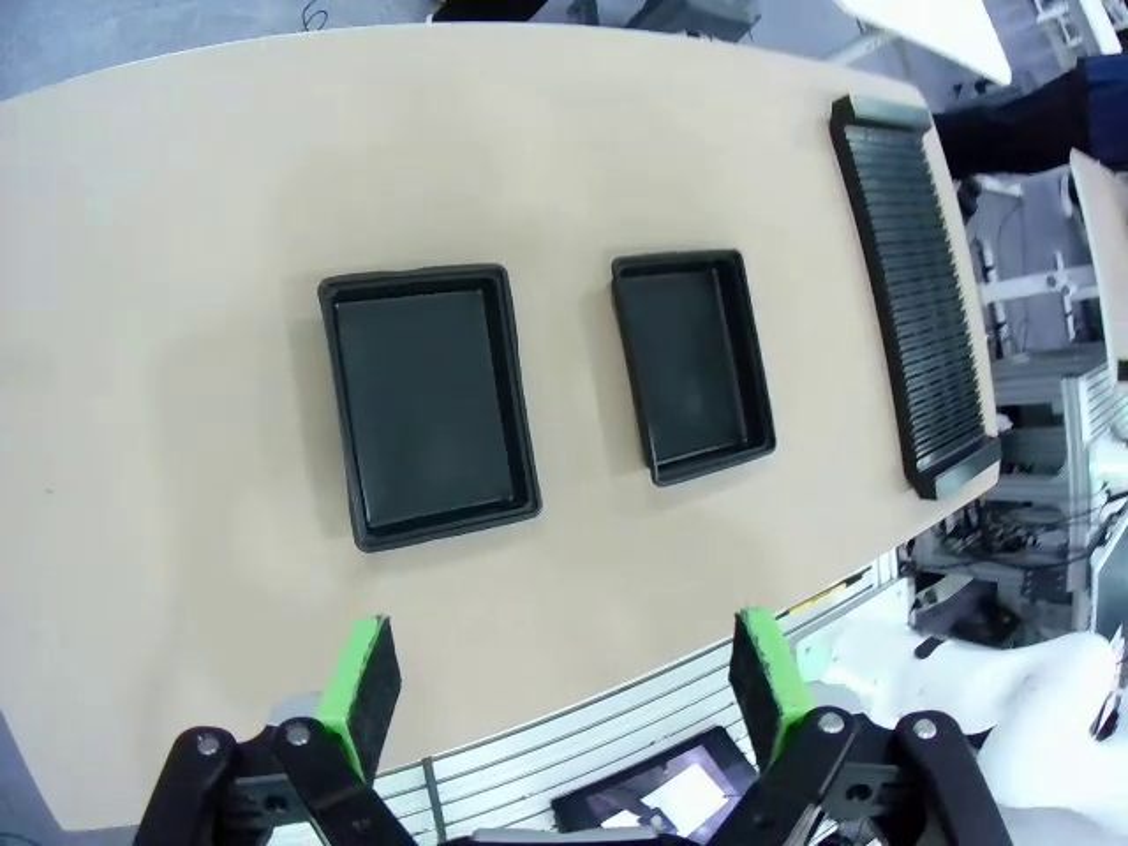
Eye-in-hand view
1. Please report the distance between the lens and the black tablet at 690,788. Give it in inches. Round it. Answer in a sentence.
The photo places the black tablet at 690,788 at a depth of 26in.
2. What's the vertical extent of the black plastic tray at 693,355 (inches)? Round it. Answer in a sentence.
As it sits, the black plastic tray at 693,355 is 1in tall.
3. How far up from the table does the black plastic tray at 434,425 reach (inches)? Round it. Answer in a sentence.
In this pose, the height of the black plastic tray at 434,425 is 1in.
